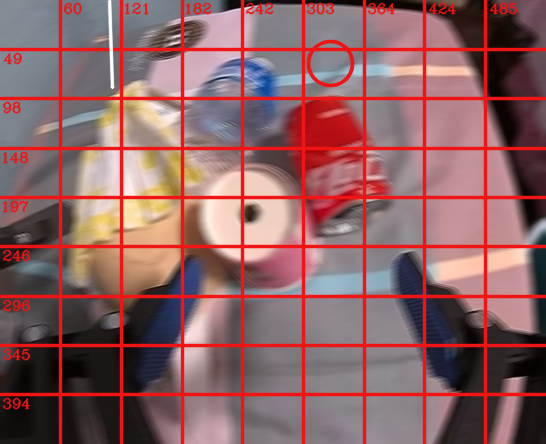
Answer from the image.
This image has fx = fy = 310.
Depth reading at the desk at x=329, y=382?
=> 0.197m.
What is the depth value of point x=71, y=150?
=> 0.311m.
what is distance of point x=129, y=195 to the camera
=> 0.176m.
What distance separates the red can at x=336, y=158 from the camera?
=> 0.200m.
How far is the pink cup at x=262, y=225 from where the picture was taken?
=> 0.158m.
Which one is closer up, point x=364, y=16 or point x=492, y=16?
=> Point x=364, y=16.
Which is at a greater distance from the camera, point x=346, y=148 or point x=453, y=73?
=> Point x=453, y=73.
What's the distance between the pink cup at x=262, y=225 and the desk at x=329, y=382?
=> 0.128m.
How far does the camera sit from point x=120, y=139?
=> 0.204m.
